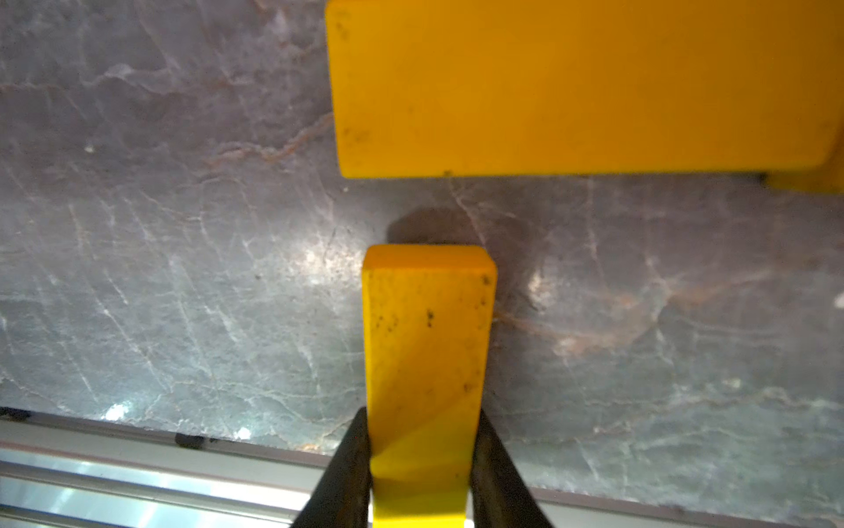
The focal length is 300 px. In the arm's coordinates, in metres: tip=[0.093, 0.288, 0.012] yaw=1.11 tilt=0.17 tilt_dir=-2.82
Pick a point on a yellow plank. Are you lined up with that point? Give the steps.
Yellow plank: at (427, 329)
Going straight down, the gripper lands at: (419, 427)
Offset right in the picture ~ 0.003 m
Offset up in the picture ~ 0.042 m
Picture right, in the arm's axes = (cos(yaw), sin(yaw)) = (cos(1.11), sin(1.11)) = (0.445, 0.896)
Picture up, in the arm's axes = (-sin(yaw), cos(yaw)) = (-0.896, 0.445)
Move = offset right * picture right + offset up * picture up = 0.003 * (0.445, 0.896) + 0.042 * (-0.896, 0.445) = (-0.036, 0.021) m
Target = tip + move = (0.093, 0.288) + (-0.036, 0.021) = (0.057, 0.309) m
Length of the move = sqrt((-0.036)**2 + 0.021**2) = 0.042 m
Lined up (within 0.02 m)? 0.042 >= 0.02, so no
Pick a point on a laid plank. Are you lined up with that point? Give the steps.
Laid plank: at (580, 86)
Going straight down, the gripper lands at: (419, 427)
Offset right in the picture ~ 0.029 m
Offset up in the picture ~ 0.089 m
Picture right, in the arm's axes = (cos(yaw), sin(yaw)) = (cos(1.11), sin(1.11)) = (0.445, 0.896)
Picture up, in the arm's axes = (-sin(yaw), cos(yaw)) = (-0.896, 0.445)
Move = offset right * picture right + offset up * picture up = 0.029 * (0.445, 0.896) + 0.089 * (-0.896, 0.445) = (-0.067, 0.066) m
Target = tip + move = (0.093, 0.288) + (-0.067, 0.066) = (0.026, 0.354) m
Length of the move = sqrt((-0.067)**2 + 0.066**2) = 0.094 m
Lined up (within 0.02 m)? 0.094 >= 0.02, so no
